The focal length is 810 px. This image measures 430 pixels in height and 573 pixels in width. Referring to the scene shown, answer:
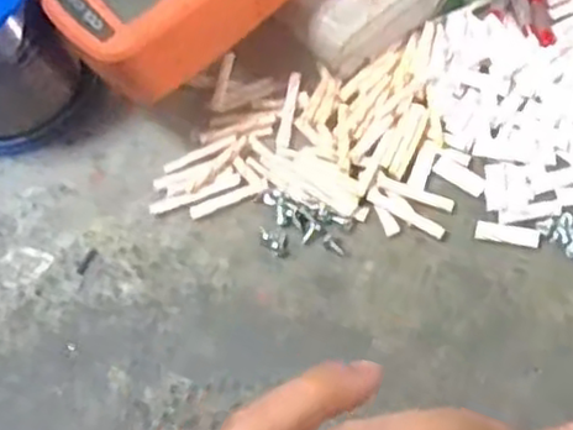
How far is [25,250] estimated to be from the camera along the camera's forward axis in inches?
13.00

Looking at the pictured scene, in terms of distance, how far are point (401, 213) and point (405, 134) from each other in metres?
0.034

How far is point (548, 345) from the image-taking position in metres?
0.263

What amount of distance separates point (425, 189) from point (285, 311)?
0.068m

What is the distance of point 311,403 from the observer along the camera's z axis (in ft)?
0.662

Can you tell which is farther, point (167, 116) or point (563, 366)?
point (167, 116)

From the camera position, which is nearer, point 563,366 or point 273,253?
point 563,366

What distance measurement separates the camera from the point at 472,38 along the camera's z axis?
327mm

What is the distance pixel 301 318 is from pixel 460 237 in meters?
0.064

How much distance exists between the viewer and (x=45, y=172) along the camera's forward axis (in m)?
0.345

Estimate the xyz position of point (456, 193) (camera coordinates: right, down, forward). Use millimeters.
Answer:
(64, -8, 298)

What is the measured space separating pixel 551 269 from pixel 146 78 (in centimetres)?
16.3

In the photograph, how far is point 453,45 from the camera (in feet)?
1.073

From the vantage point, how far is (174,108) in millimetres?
342

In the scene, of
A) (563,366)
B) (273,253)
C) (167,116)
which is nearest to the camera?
(563,366)

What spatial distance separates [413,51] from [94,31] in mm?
122

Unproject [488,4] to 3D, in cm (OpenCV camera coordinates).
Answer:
(8.6, -9.1, 33.4)

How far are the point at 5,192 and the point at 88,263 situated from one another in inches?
2.10

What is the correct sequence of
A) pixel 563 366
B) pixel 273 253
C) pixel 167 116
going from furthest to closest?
pixel 167 116 > pixel 273 253 > pixel 563 366

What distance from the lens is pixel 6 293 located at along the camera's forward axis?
1.051ft

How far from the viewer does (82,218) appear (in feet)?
1.085

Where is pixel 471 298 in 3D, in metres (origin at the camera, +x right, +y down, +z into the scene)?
(0.065, 0.029, 0.278)
